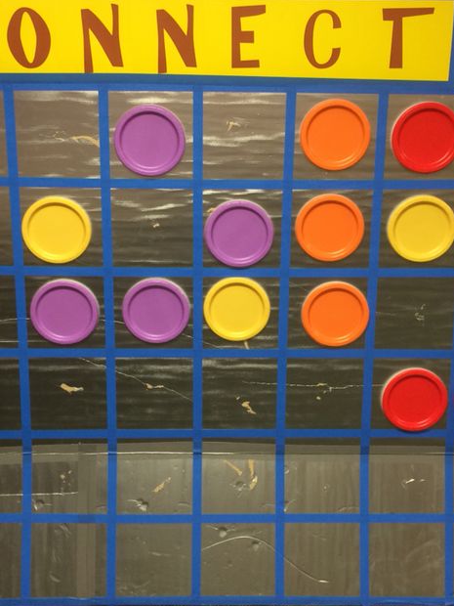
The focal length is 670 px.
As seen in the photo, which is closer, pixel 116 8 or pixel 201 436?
pixel 116 8

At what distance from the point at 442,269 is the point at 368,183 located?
0.34 m

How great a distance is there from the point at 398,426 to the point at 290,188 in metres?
0.79

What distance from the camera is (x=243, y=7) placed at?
1735mm

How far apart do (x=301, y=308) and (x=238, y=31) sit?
0.79m

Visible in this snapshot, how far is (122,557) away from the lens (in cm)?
208

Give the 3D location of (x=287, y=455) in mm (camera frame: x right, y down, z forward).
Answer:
(185, 462, 2076)

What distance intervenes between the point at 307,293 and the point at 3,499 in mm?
1097

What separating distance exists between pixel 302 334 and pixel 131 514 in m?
0.75

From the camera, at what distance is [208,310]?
1961mm

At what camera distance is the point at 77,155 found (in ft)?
6.04

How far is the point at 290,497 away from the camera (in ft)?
6.82

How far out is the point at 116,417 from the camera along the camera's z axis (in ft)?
6.69

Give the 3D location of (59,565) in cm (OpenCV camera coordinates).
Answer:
(-50, 78, 207)

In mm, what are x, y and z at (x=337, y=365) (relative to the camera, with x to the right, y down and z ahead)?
(329, 183, 2012)

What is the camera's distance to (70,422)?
2.04 m

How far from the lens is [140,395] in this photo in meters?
2.03

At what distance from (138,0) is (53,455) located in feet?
4.36

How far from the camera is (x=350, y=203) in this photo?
1.89 metres
